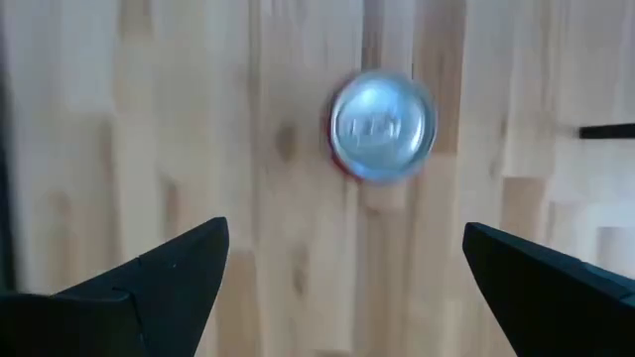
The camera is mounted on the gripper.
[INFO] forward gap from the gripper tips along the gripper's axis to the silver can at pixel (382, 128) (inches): 7.4
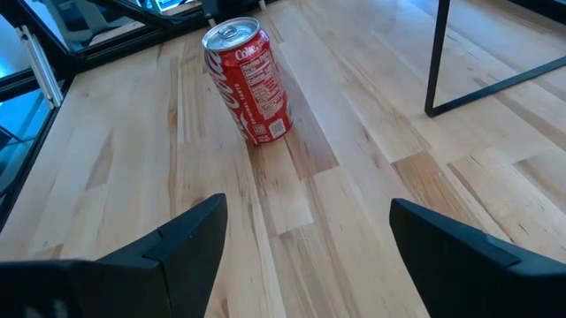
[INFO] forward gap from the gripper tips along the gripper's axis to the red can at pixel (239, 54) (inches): 6.6
